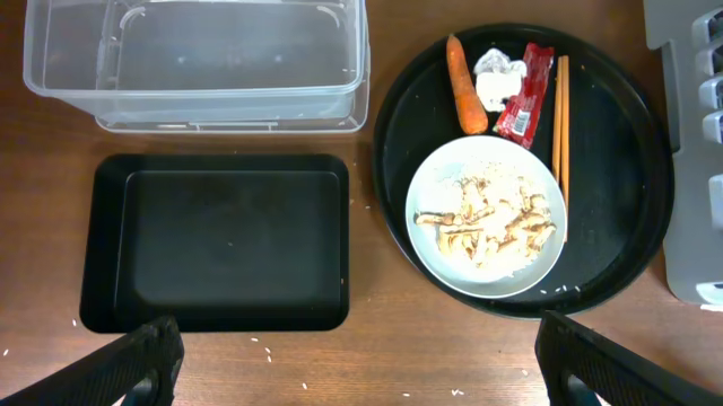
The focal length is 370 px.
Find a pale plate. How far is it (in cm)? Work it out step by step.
Pixel: (452, 164)
Endpoints: (426, 158), (544, 276)
Apparent span = √((544 - 426)² + (276 - 158)²) = 167 px
Actual span ≈ 18.8 cm
Depth = focal length · actual span / apparent span = 370 · 18.8 / 167 = 41.7 cm
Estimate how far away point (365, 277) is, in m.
0.416
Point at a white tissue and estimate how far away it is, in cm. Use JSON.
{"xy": [497, 77], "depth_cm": 43.7}
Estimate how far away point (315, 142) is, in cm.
44.4
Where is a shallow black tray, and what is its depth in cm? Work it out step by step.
Pixel: (216, 244)
Endpoints: (87, 244), (348, 244)
Apparent span = 348 - 87 = 261 px
Actual span ≈ 27.6 cm
Depth = focal length · actual span / apparent span = 370 · 27.6 / 261 = 39.1 cm
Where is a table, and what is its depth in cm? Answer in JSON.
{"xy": [272, 355], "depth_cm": 39.5}
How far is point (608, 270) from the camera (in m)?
0.434
